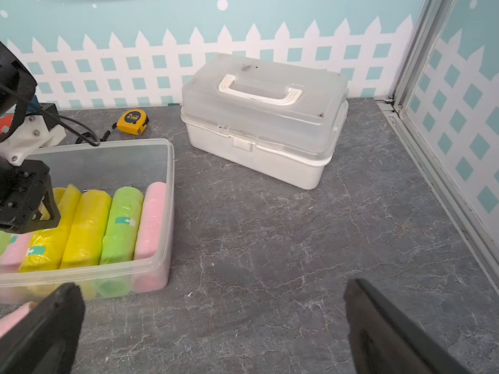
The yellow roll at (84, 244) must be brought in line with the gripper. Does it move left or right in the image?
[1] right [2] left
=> 1
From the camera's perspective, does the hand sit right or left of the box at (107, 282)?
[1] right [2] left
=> 1
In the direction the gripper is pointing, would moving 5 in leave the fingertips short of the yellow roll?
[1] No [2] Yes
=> 2
